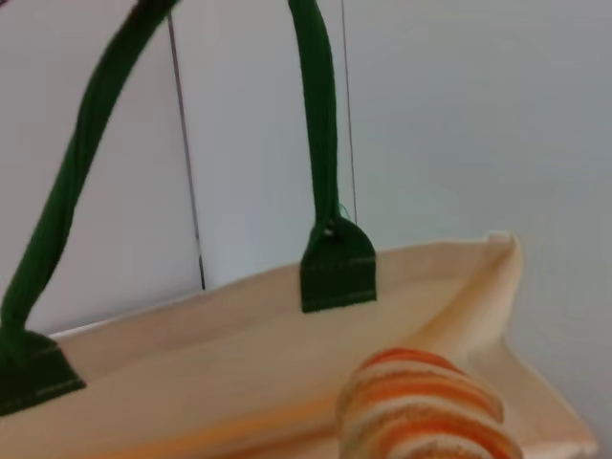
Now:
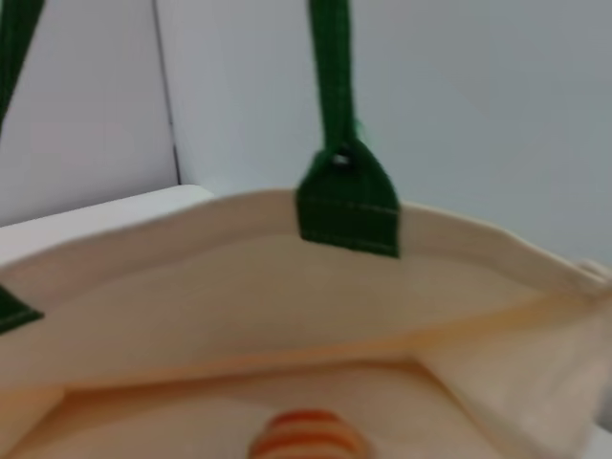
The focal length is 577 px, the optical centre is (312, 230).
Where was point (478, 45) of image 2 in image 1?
[482, 159]
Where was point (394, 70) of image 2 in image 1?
[408, 183]
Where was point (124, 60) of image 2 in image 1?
[158, 183]
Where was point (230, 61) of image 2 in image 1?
[256, 180]
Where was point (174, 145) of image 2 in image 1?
[200, 257]
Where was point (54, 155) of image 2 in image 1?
[90, 270]
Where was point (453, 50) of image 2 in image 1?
[460, 164]
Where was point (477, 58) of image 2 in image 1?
[482, 171]
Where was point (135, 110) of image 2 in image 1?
[165, 227]
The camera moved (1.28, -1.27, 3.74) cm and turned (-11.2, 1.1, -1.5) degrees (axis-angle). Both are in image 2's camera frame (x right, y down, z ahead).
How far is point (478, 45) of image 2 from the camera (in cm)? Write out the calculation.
Match in image 1: (482, 159)
Lens distortion: small
Without the rotation = (482, 159) rotated by (11.2, -1.1, 1.5) degrees = (481, 46)
Shift in x = 481 - 478 = 3 px, too small to triangulate
Depth ≈ 39.3 cm
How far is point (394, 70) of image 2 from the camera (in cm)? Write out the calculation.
Match in image 1: (408, 183)
Lens distortion: small
Without the rotation = (408, 183) rotated by (11.2, -1.1, 1.5) degrees = (403, 69)
Shift in x = 403 - 394 = 9 px, too small to triangulate
Depth ≈ 46.3 cm
